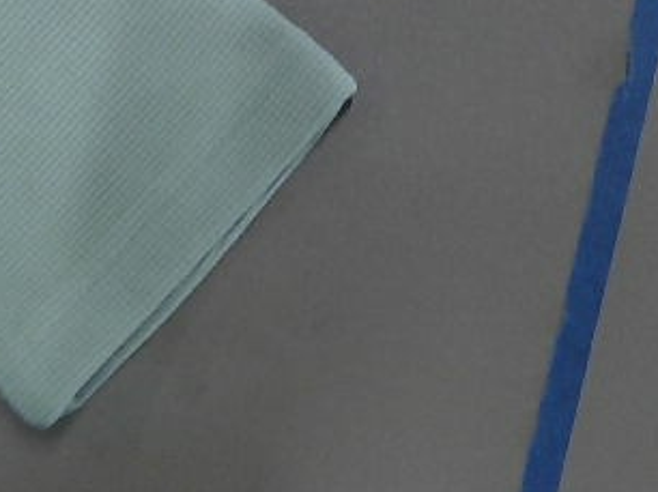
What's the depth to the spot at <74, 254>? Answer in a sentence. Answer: The distance between the lens and the spot at <74, 254> is 10.4 inches.
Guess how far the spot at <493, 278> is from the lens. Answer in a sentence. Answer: The camera is separated from the spot at <493, 278> by 10.7 inches.
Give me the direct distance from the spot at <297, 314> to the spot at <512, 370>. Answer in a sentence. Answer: The spot at <512, 370> lies at a distance from the spot at <297, 314> of about 2.4 inches.
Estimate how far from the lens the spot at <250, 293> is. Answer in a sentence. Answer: The camera sees the spot at <250, 293> at a depth of 10.6 inches.
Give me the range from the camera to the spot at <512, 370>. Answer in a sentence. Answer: The image puts the spot at <512, 370> at a depth of 10.7 inches.
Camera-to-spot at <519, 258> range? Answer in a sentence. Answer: The estimated depth of the spot at <519, 258> from the camera is 10.7 inches.
